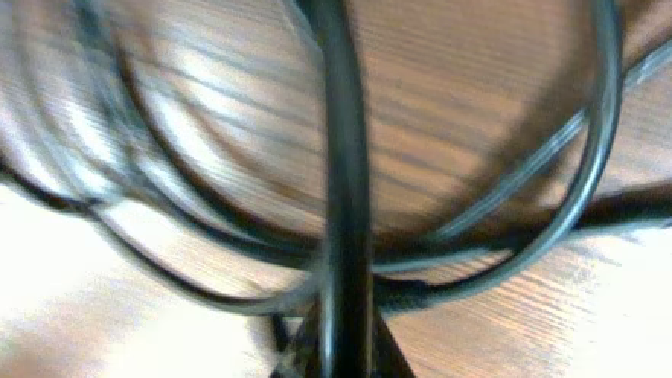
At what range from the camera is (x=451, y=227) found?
15.1cm

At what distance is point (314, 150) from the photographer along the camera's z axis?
0.527 ft

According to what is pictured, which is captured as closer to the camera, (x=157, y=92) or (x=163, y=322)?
(x=157, y=92)

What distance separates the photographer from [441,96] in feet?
0.444

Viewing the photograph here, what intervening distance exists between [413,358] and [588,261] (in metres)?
0.073

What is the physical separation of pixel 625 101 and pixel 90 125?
0.192 meters

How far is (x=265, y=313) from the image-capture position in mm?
205

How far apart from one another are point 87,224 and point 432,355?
0.540 feet

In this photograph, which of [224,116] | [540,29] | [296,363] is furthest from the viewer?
[224,116]

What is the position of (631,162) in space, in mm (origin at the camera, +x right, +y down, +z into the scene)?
(74, -7, 122)

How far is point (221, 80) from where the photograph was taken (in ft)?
0.541

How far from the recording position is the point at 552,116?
0.125m

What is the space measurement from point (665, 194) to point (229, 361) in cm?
18.5

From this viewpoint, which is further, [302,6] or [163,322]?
[163,322]

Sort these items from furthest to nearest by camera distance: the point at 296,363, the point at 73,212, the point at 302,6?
the point at 73,212, the point at 302,6, the point at 296,363

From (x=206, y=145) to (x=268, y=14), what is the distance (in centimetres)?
5.6

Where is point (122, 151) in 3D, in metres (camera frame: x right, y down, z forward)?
(-0.086, -0.015, 0.201)

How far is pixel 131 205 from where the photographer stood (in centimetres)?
21.3

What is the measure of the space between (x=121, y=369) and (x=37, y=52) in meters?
0.171

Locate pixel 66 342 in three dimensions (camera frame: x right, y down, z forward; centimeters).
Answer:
(-15.3, 8.7, 29.0)

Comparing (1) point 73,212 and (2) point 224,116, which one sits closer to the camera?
(2) point 224,116

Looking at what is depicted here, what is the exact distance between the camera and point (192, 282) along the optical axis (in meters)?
0.217

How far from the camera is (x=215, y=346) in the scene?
229 mm
